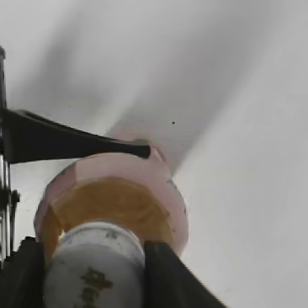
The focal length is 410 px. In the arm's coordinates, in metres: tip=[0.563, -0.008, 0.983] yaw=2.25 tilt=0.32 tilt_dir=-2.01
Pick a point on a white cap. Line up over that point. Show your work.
White cap: pixel (93, 280)
Spot straight below the gripper: (95, 273)
Error right in the picture ≈ 0.002 m
Error up in the picture ≈ 0.004 m
Picture right, in the arm's axes = (cos(yaw), sin(yaw)) = (cos(2.25), sin(2.25)) = (-0.628, 0.778)
Picture up, in the arm's axes = (-sin(yaw), cos(yaw)) = (-0.778, -0.628)
Move = error right × picture right + error up × picture up = 0.002 × (-0.628, 0.778) + 0.004 × (-0.778, -0.628) = (-0.004, -0.001) m
Goal = tip + move = (0.563, -0.008) + (-0.004, -0.001) = (0.559, -0.009) m
Length of the move = √((-0.004)² + (-0.001)²) = 0.004 m
Lined up already (within 0.02 m)? 0.004 < 0.02, so yes
